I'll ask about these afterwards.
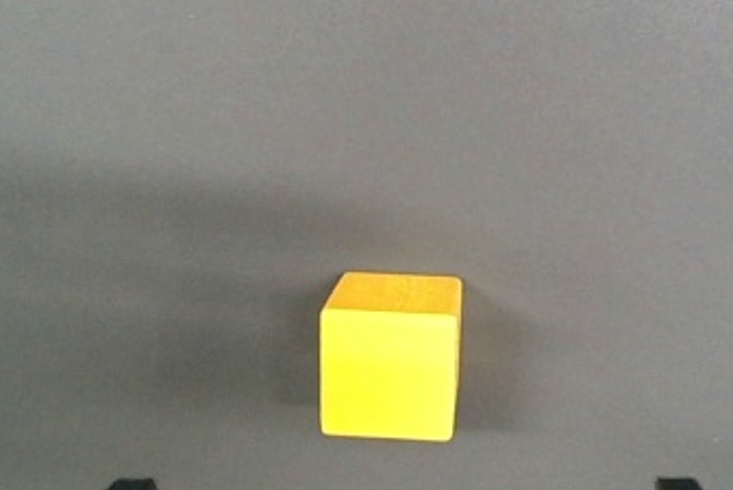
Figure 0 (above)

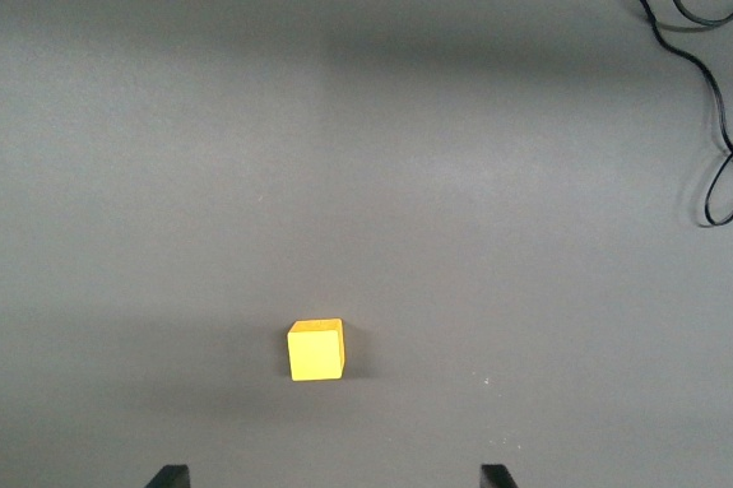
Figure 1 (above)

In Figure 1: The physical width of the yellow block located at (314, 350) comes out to 5.9 centimeters.
